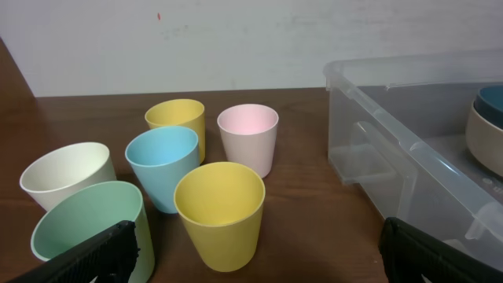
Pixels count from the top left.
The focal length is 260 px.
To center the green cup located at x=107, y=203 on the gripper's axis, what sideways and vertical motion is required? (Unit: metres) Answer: To center the green cup located at x=107, y=203 on the tool axis, the gripper moves 0.133 m to the left and 0.081 m down.
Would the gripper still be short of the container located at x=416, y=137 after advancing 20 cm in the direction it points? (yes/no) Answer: no
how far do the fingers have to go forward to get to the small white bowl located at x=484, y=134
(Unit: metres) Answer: The small white bowl located at x=484, y=134 lies ahead of the gripper tips, along the gripper axis, by 0.202 m.
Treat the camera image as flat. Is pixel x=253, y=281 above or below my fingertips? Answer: In the camera image, pixel x=253, y=281 is below the fingertips.
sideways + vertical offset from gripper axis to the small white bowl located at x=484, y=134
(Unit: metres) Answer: The alignment correction needed for the small white bowl located at x=484, y=134 in the gripper's own frame is 0.273 m to the right and 0.050 m down.
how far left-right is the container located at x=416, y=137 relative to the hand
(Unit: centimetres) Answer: The arm's lateral step to align the jaws with the container located at x=416, y=137 is 12.4 cm to the right.
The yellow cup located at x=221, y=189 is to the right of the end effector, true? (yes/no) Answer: no
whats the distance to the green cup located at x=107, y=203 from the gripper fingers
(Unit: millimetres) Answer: The green cup located at x=107, y=203 is located 193 mm from the end effector's fingertips.
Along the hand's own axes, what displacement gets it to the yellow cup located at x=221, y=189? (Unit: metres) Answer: The TCP reaches the yellow cup located at x=221, y=189 after a tool-frame translation of 0.031 m to the left, 0.081 m down and 0.135 m forward.
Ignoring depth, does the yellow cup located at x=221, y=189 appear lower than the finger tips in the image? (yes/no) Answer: No.
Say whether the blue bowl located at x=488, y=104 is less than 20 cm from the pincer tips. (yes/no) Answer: no
